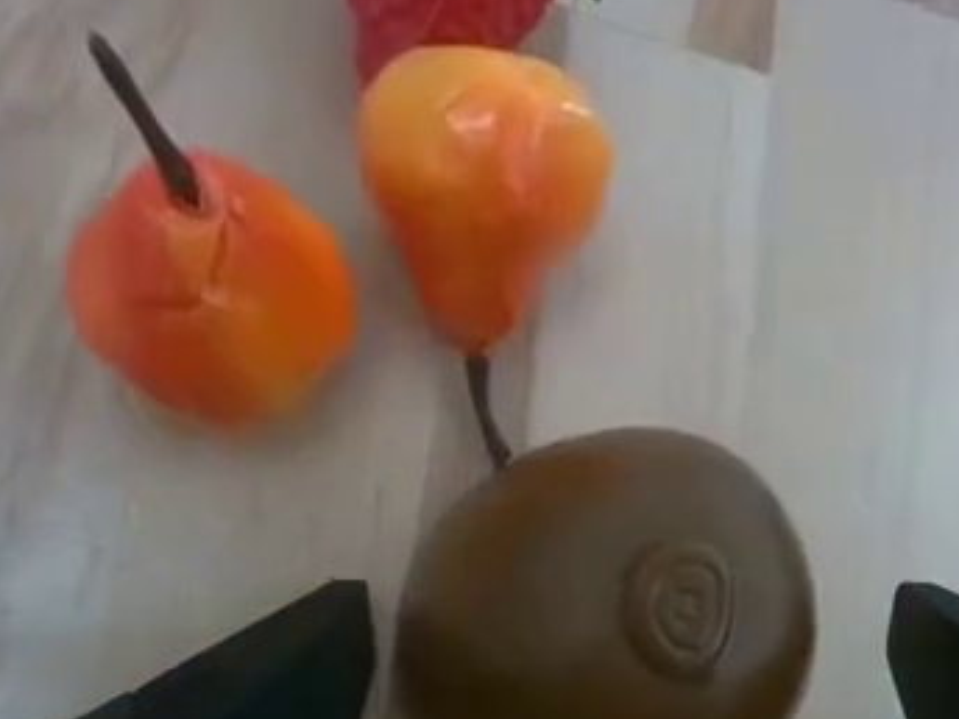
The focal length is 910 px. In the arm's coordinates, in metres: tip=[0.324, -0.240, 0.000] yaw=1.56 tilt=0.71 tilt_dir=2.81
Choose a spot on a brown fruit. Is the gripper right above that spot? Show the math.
Brown fruit: at (603, 634)
Going straight down, the gripper lands at: (646, 623)
Offset right in the image ~ -0.011 m
Offset up in the image ~ -0.004 m
Image right, in the arm's axes = (cos(yaw), sin(yaw)) = (cos(1.56), sin(1.56)) = (0.011, 1.000)
Image up, in the arm's axes = (-sin(yaw), cos(yaw)) = (-1.000, 0.011)
Move = offset right * image right + offset up * image up = -0.011 * (0.011, 1.000) + (-0.004) * (-1.000, 0.011) = (0.004, -0.011) m
Target = tip + move = (0.324, -0.240) + (0.004, -0.011) = (0.328, -0.251) m
Length of the move = sqrt(0.004**2 + (-0.011)**2) = 0.012 m
Lined up (within 0.02 m)? 0.012 < 0.02, so yes
